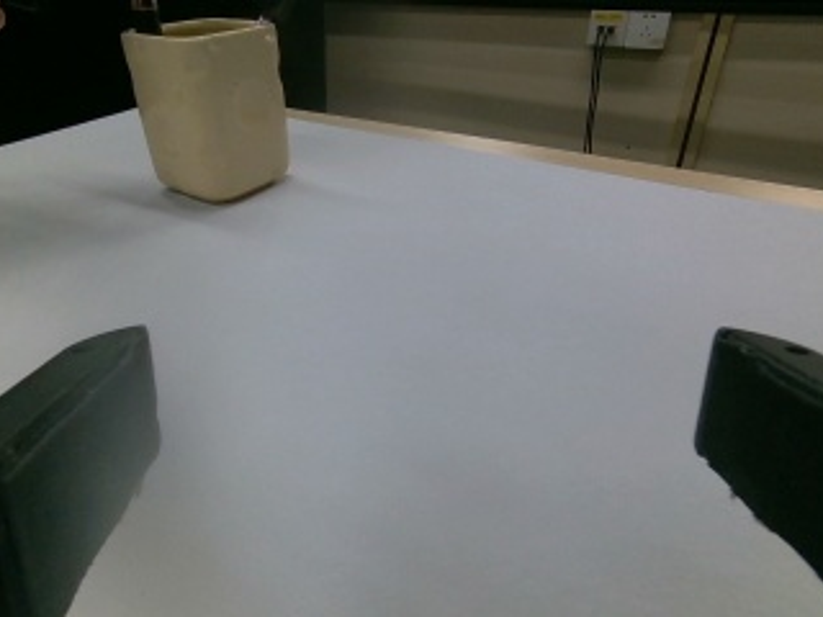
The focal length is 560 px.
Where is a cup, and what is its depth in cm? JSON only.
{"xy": [204, 68], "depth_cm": 34.2}
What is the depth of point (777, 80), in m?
1.187
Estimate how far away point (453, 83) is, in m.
1.532
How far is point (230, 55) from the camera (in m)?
0.351
